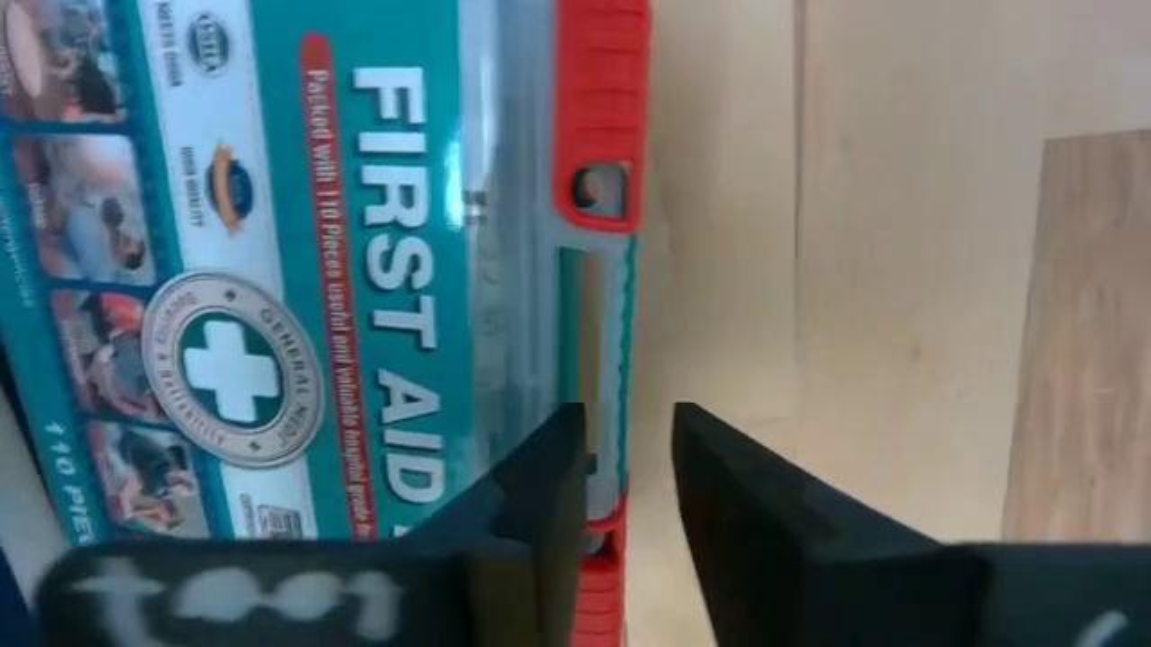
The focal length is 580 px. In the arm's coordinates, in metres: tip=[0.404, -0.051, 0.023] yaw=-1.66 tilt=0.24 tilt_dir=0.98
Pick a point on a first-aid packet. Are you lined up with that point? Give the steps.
First-aid packet: at (321, 187)
Where the gripper would land: (633, 430)
Error right in the picture: about -0.053 m
Error up in the picture: about 0.045 m
Picture right, in the arm's axes = (cos(yaw), sin(yaw)) = (cos(-1.66), sin(-1.66)) = (-0.089, -0.996)
Picture up, in the arm's axes = (-sin(yaw), cos(yaw)) = (0.996, -0.089)
Move = error right * picture right + error up * picture up = -0.053 * (-0.089, -0.996) + 0.045 * (0.996, -0.089) = (0.050, 0.049) m
New position = tip + move = (0.404, -0.051) + (0.050, 0.049) = (0.454, -0.002) m
Length of the move = sqrt(0.050^2 + 0.049^2) = 0.070 m
Lined up (within 0.02 m)? 0.070 >= 0.02, so no
